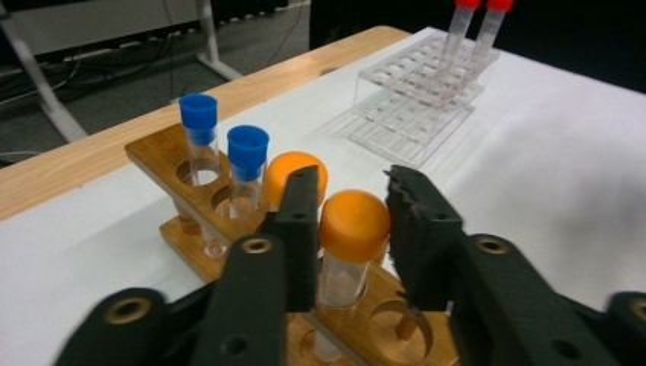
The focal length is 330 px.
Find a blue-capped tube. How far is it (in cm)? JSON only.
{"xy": [247, 138], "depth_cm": 13.3}
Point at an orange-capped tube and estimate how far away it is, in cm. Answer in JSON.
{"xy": [293, 160], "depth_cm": 10.8}
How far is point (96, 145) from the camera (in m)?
0.341
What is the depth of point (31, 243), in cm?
22.9
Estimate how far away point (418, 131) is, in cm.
35.4
